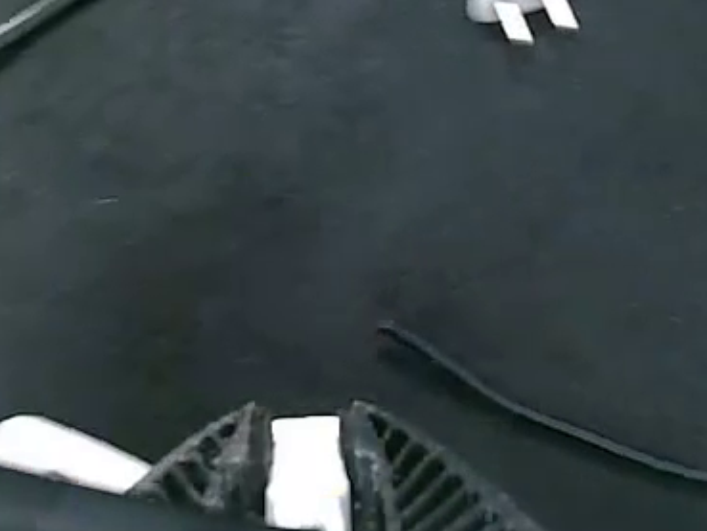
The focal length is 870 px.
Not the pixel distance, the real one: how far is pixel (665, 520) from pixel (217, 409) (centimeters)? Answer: 11.4 centimetres
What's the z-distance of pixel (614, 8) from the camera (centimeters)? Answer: 24.5 centimetres
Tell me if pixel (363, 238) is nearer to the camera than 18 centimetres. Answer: no
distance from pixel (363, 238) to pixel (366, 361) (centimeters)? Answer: 3.3 centimetres
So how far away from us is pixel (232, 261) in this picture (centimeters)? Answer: 22.7 centimetres
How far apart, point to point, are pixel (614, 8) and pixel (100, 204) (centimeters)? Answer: 15.0 centimetres
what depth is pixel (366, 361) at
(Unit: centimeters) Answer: 22.0 centimetres
